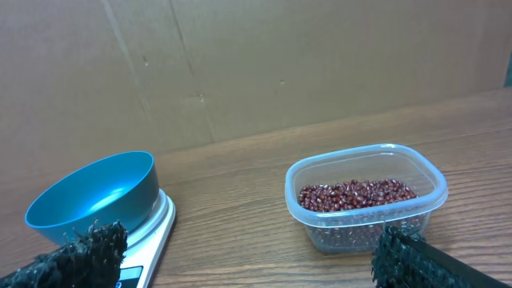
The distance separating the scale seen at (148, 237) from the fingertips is 30.9 centimeters.
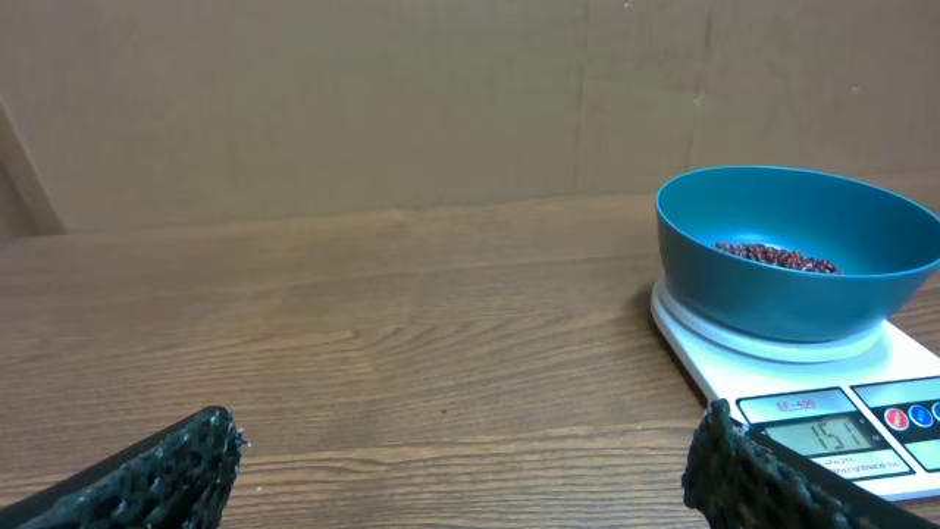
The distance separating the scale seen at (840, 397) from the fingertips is 29.2 centimeters.
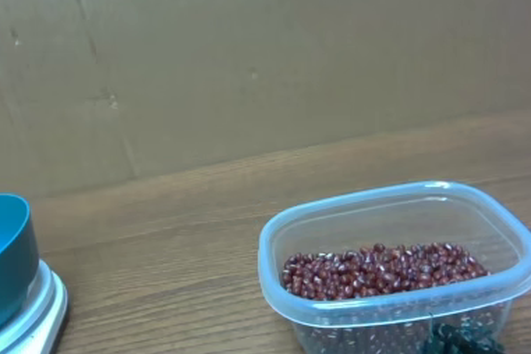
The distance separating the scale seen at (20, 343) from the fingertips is 30.9 centimeters.
